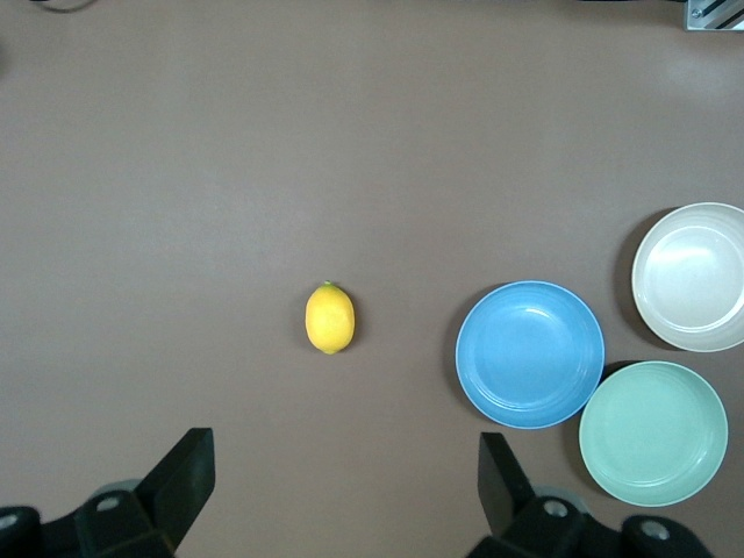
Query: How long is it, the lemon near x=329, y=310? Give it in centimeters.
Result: 9.0 centimeters.
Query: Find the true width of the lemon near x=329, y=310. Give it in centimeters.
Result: 5.9 centimeters.
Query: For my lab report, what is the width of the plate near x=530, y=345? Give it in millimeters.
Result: 195 millimeters.
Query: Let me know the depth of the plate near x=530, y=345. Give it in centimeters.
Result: 61.2 centimeters.
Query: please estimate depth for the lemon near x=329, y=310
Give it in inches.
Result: 21.9 inches.
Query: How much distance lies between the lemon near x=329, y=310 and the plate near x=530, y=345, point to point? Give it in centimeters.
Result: 27.8 centimeters.
